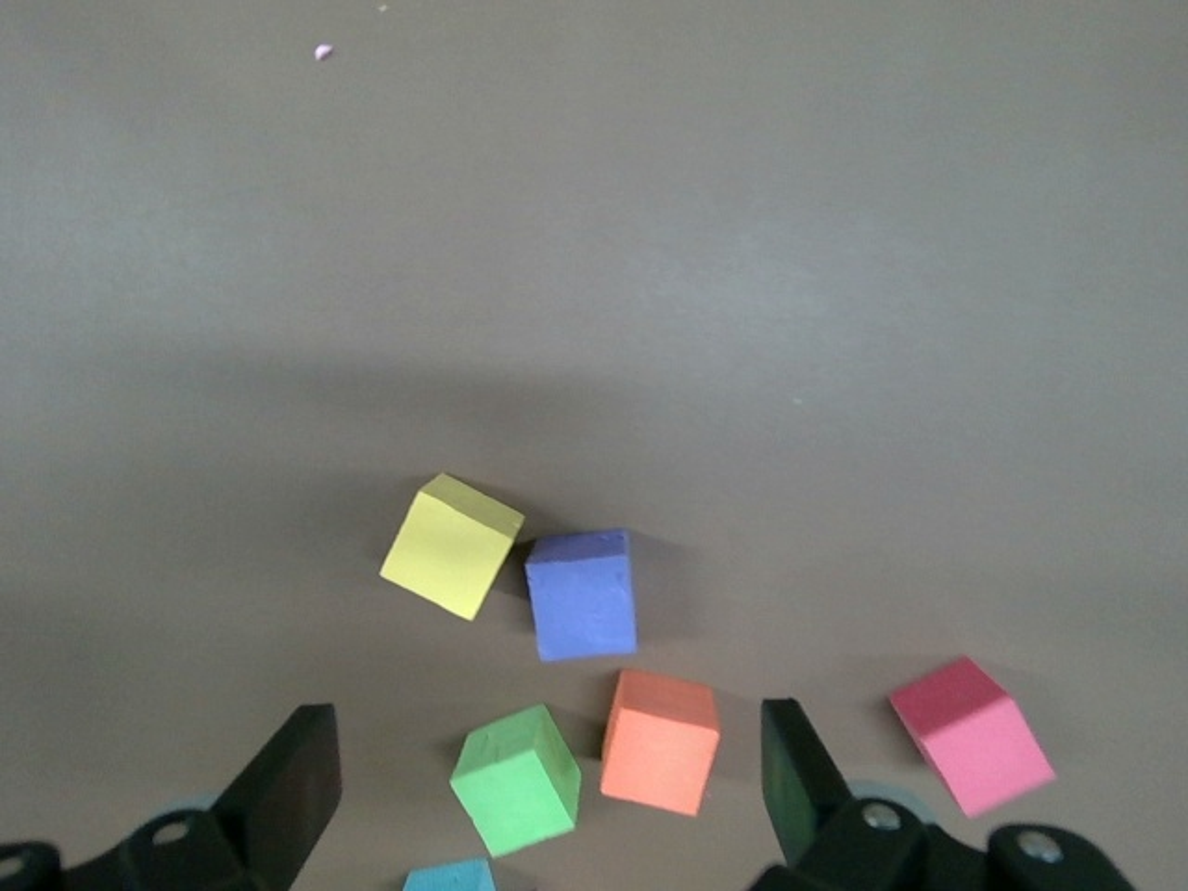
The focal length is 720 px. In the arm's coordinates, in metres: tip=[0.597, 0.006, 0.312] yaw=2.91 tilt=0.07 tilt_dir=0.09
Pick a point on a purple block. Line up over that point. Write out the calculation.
Purple block: pixel (580, 574)
Where the gripper would land: (608, 473)
Error right in the picture ~ -0.015 m
Error up in the picture ~ -0.050 m
Picture right, in the arm's axes = (cos(yaw), sin(yaw)) = (cos(2.91), sin(2.91)) = (-0.973, 0.230)
Picture up, in the arm's axes = (-sin(yaw), cos(yaw)) = (-0.230, -0.973)
Move = error right * picture right + error up * picture up = -0.015 * (-0.973, 0.230) + (-0.050) * (-0.230, -0.973) = (0.026, 0.045) m
New position = tip + move = (0.597, 0.006) + (0.026, 0.045) = (0.623, 0.051) m
Distance to move = sqrt(0.026**2 + 0.045**2) = 0.052 m
Lined up before the move (within 0.02 m)? 0.052 >= 0.02, so no
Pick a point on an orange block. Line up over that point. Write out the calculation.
Orange block: pixel (661, 732)
Where the gripper would land: (608, 473)
Error right in the picture ~ 0.032 m
Error up in the picture ~ -0.151 m
Picture right, in the arm's axes = (cos(yaw), sin(yaw)) = (cos(2.91), sin(2.91)) = (-0.973, 0.230)
Picture up, in the arm's axes = (-sin(yaw), cos(yaw)) = (-0.230, -0.973)
Move = error right * picture right + error up * picture up = 0.032 * (-0.973, 0.230) + (-0.151) * (-0.230, -0.973) = (0.004, 0.154) m
New position = tip + move = (0.597, 0.006) + (0.004, 0.154) = (0.601, 0.160) m
Distance to move = sqrt(0.004**2 + 0.154**2) = 0.154 m
Lined up before the move (within 0.02 m)? 0.154 >= 0.02, so no
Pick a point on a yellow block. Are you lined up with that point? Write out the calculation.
Yellow block: pixel (451, 546)
Where the gripper would land: (608, 473)
Error right in the picture ~ -0.091 m
Error up in the picture ~ -0.033 m
Picture right, in the arm's axes = (cos(yaw), sin(yaw)) = (cos(2.91), sin(2.91)) = (-0.973, 0.230)
Picture up, in the arm's axes = (-sin(yaw), cos(yaw)) = (-0.230, -0.973)
Move = error right * picture right + error up * picture up = -0.091 * (-0.973, 0.230) + (-0.033) * (-0.230, -0.973) = (0.096, 0.011) m
New position = tip + move = (0.597, 0.006) + (0.096, 0.011) = (0.693, 0.017) m
Distance to move = sqrt(0.096**2 + 0.011**2) = 0.097 m
Lined up (within 0.02 m)? 0.097 >= 0.02, so no
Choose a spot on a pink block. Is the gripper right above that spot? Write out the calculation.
Pink block: pixel (968, 724)
Where the gripper would land: (608, 473)
Error right in the picture ~ 0.216 m
Error up in the picture ~ -0.144 m
Picture right, in the arm's axes = (cos(yaw), sin(yaw)) = (cos(2.91), sin(2.91)) = (-0.973, 0.230)
Picture up, in the arm's axes = (-sin(yaw), cos(yaw)) = (-0.230, -0.973)
Move = error right * picture right + error up * picture up = 0.216 * (-0.973, 0.230) + (-0.144) * (-0.230, -0.973) = (-0.177, 0.190) m
New position = tip + move = (0.597, 0.006) + (-0.177, 0.190) = (0.420, 0.196) m
Distance to move = sqrt((-0.177)**2 + 0.190**2) = 0.260 m
Lined up (within 0.02 m)? 0.260 >= 0.02, so no
